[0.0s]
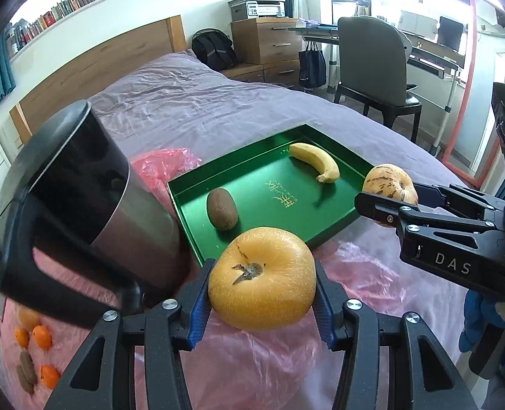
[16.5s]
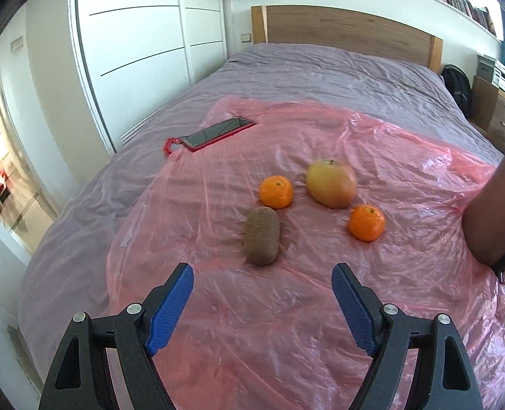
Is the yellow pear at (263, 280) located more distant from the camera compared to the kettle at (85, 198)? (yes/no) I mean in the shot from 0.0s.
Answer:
No.
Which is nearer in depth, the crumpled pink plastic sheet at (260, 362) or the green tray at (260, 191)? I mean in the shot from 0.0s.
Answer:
crumpled pink plastic sheet
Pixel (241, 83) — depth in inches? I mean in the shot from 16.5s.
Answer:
27.3
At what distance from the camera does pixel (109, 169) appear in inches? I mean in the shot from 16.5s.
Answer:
14.6
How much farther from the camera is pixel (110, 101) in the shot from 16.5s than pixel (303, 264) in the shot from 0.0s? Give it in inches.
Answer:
21.2
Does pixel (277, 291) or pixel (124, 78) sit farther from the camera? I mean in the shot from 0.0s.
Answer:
pixel (124, 78)
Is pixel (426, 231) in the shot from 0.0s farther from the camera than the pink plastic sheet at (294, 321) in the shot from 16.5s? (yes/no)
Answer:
No.
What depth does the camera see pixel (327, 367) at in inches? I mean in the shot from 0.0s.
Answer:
6.0
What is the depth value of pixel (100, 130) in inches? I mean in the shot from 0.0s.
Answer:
5.0
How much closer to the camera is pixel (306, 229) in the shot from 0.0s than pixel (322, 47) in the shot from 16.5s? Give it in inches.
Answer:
30.2
